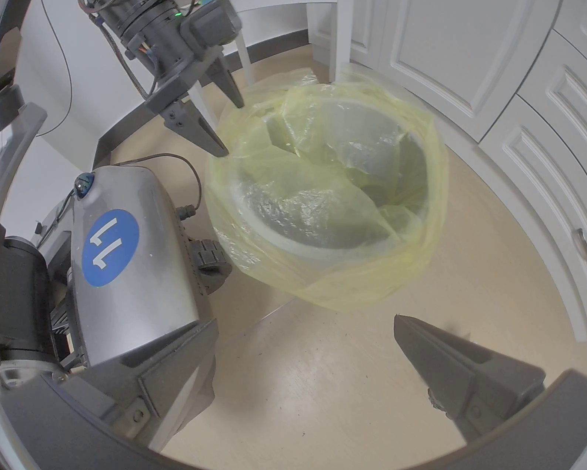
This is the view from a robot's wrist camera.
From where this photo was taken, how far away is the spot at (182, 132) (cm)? 13.9
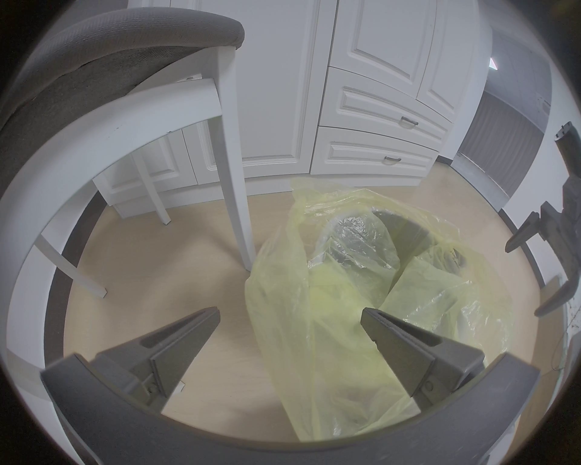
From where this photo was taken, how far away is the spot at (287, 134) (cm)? 43.4
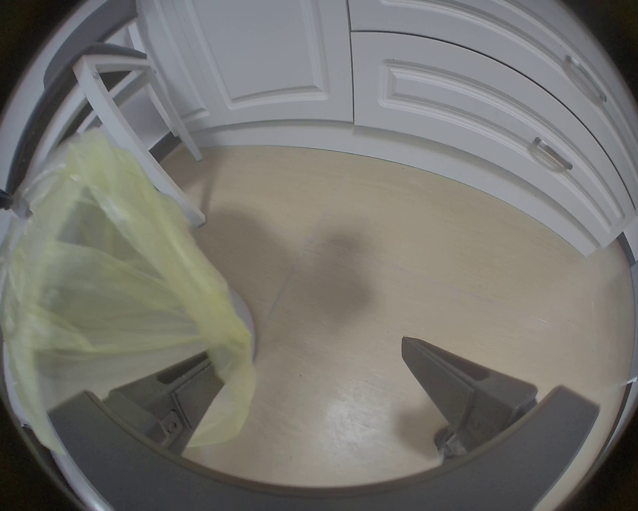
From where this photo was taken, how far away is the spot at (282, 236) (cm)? 30.2
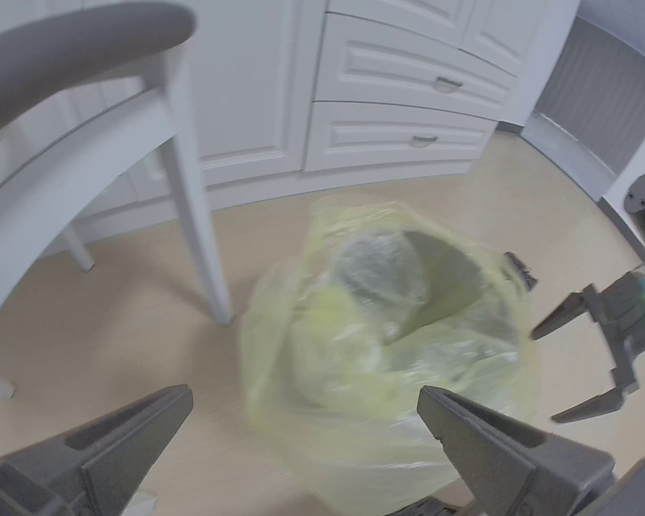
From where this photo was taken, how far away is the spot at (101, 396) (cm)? 29.1
